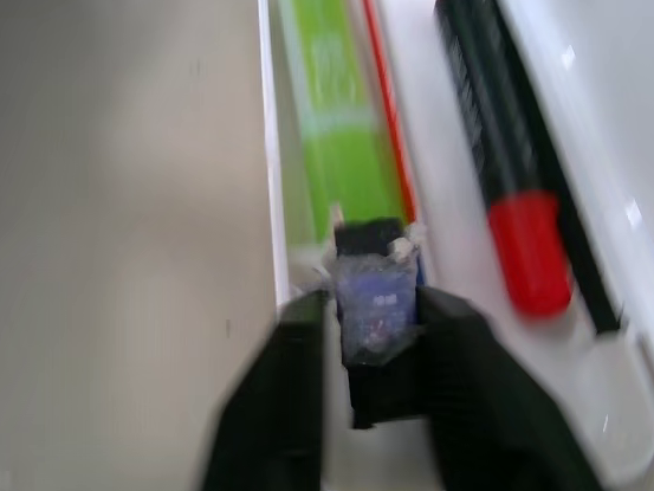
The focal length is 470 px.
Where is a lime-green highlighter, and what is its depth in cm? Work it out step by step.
Location: (345, 150)
Edges: (297, 109), (368, 98)
Size in the image = √((368 − 297)² + (109 − 98)²) = 72 px
Real size ≈ 2.1 cm
Distance from the camera = focal length × real size / size in the image = 470 × 2.1 / 72 = 13.7 cm
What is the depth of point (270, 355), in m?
0.074
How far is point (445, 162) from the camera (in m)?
0.140
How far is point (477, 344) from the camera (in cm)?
7.4
